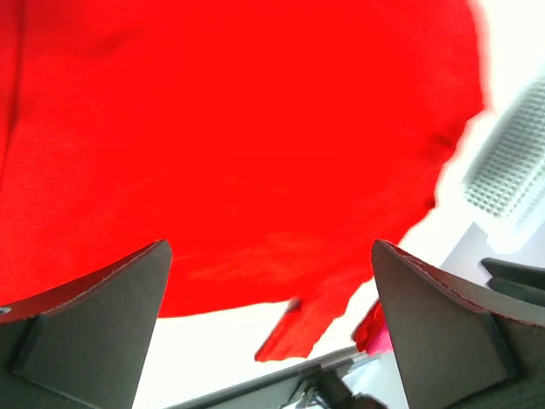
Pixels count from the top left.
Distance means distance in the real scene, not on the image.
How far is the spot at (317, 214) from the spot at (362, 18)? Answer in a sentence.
The Euclidean distance from the spot at (317, 214) to the spot at (362, 18) measures 205 mm.
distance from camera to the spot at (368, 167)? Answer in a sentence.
The z-distance from the camera to the spot at (368, 167) is 416 mm.
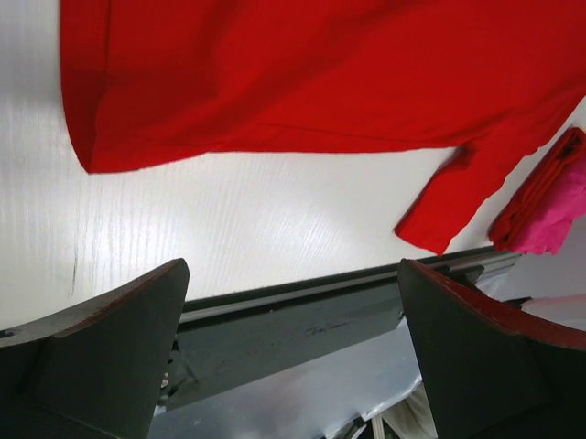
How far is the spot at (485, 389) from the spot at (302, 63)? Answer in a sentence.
The Euclidean distance from the spot at (485, 389) to the spot at (302, 63) measures 194 mm.
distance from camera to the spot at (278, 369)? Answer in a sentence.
The z-distance from the camera to the spot at (278, 369) is 470 mm.
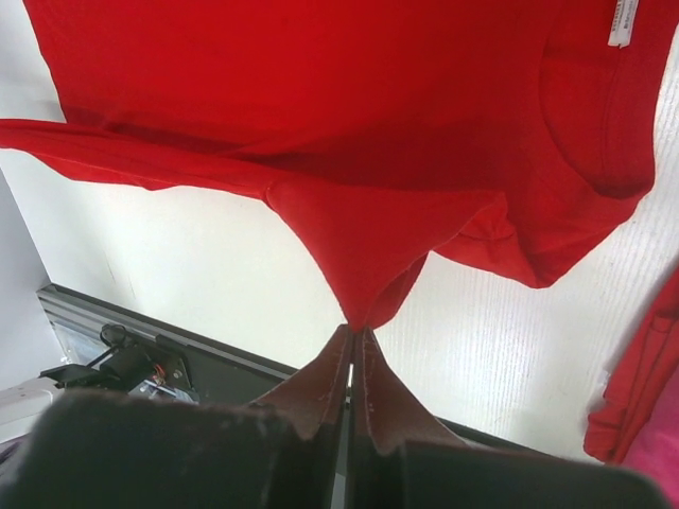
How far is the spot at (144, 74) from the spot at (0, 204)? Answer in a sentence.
The Euclidean distance from the spot at (144, 74) to the spot at (0, 204) measures 406 mm.
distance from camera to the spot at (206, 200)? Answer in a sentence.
The z-distance from the camera to the spot at (206, 200) is 442 mm.
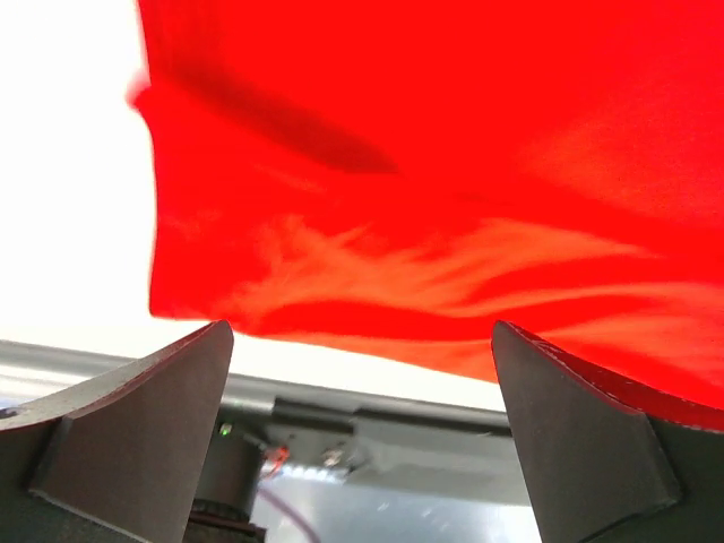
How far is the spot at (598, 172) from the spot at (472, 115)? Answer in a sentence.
The Euclidean distance from the spot at (598, 172) to the spot at (472, 115) measures 58 mm.
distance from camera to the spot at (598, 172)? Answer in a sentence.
The z-distance from the camera to the spot at (598, 172) is 176 mm.
